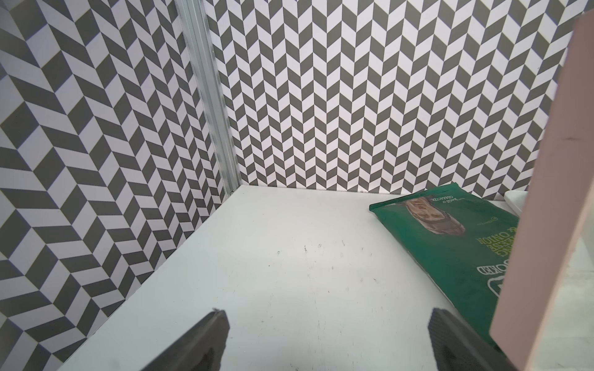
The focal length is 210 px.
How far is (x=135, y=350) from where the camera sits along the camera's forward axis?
20.4 cm

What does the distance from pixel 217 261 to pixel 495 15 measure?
54.0 cm

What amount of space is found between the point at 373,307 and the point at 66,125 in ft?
1.249

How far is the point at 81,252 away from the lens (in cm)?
24.4

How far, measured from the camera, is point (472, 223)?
32.5cm

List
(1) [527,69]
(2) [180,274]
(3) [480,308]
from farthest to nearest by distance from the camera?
(1) [527,69]
(2) [180,274]
(3) [480,308]

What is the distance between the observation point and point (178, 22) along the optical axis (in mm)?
352

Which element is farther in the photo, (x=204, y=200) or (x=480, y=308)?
(x=204, y=200)

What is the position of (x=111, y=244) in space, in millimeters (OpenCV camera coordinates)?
(-266, 59, 275)

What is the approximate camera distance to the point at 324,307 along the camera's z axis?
233mm

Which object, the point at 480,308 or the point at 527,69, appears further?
the point at 527,69

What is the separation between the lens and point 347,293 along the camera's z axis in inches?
9.74

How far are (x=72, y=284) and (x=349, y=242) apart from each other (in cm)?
34.4

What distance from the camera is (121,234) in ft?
0.939

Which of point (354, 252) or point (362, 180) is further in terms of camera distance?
point (362, 180)

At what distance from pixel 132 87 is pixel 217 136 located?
177mm

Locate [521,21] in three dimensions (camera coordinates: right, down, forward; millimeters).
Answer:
(317, -251, 315)

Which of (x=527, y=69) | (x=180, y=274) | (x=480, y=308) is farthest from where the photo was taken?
(x=527, y=69)

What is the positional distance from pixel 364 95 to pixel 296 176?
219 mm

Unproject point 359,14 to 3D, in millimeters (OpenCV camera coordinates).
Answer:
(79, -286, 346)

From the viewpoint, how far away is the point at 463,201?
0.385m

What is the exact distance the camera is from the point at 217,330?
0.281ft

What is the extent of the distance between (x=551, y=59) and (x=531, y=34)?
0.170ft
